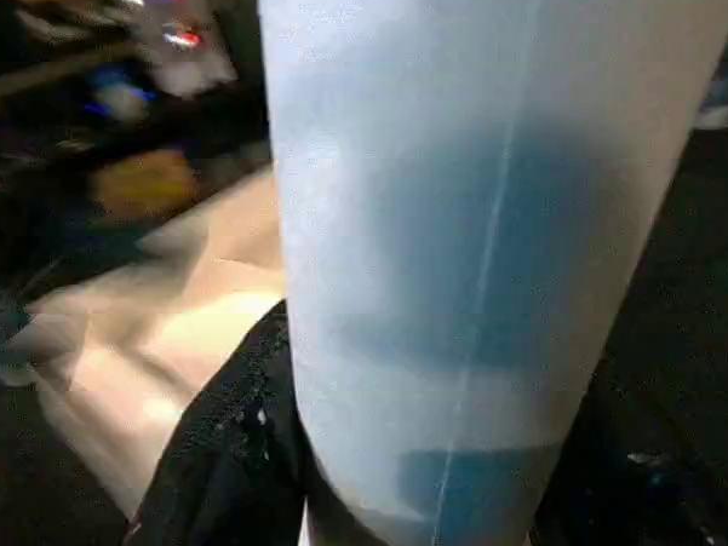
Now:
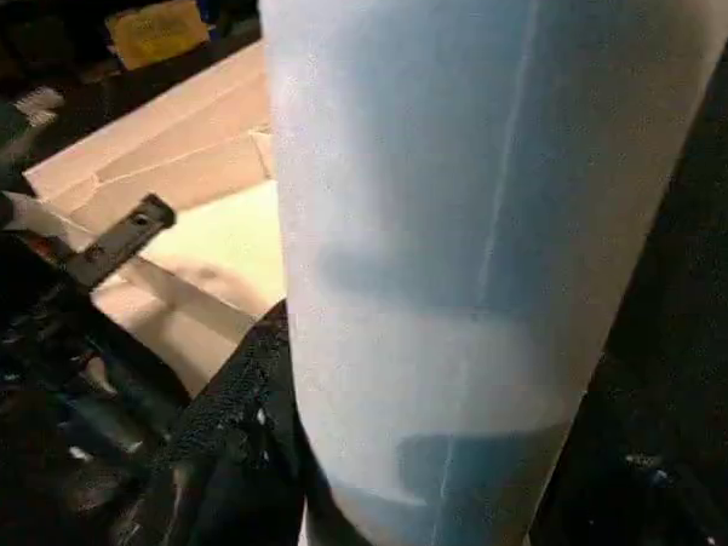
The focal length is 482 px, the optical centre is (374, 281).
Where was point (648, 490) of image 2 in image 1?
on the gripper
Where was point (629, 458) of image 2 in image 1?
on the gripper
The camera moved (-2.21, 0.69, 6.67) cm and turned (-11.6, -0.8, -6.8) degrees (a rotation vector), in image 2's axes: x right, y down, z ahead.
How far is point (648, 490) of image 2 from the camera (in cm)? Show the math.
In image 1: it moves with the camera, so can't triangulate
Estimated depth: about 6.0 cm
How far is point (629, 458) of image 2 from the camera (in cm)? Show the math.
In image 1: it moves with the camera, so can't triangulate
Estimated depth: about 6.3 cm
